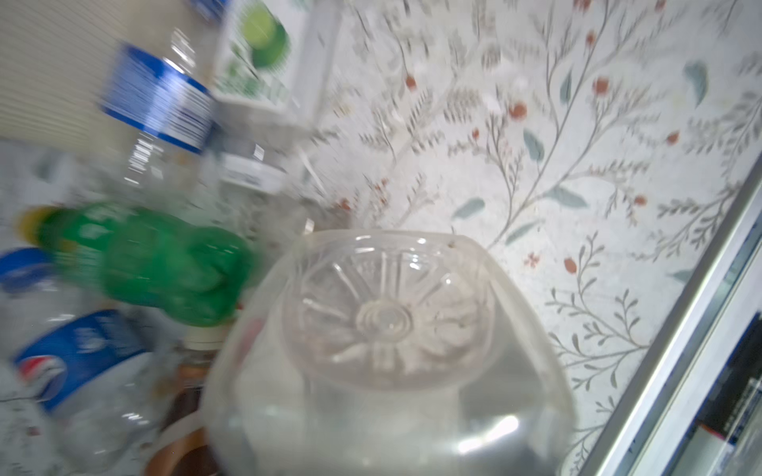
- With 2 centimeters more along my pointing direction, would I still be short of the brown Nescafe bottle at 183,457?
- yep
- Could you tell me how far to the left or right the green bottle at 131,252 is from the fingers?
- left 0.149 meters
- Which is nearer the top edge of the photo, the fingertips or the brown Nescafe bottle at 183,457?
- the fingertips
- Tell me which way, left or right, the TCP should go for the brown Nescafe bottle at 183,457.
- left
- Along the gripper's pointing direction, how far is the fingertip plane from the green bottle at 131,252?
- 0.081 meters
